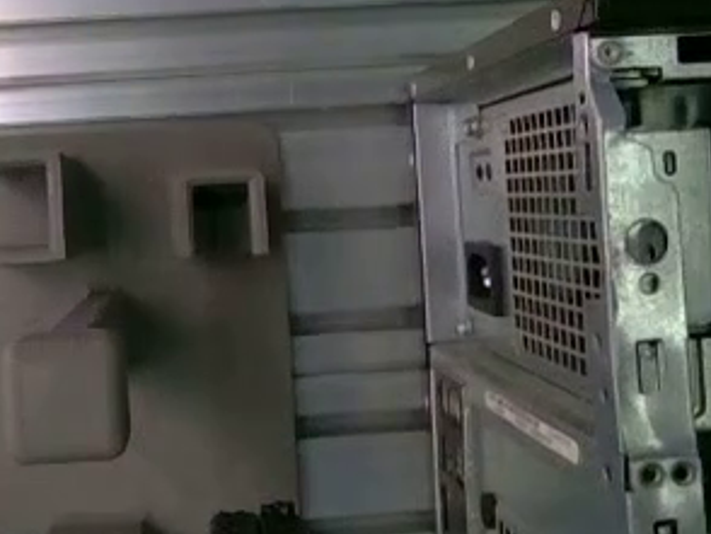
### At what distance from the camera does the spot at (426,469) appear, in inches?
I'd say 15.4 inches.

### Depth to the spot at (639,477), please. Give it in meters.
It's about 0.219 meters away.

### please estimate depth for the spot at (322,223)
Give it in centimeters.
Roughly 37.7 centimeters from the viewpoint.

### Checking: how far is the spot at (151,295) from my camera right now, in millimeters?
Depth: 360 millimeters.

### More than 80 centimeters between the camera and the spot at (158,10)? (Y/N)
N

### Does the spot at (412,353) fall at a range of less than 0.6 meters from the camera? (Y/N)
Y

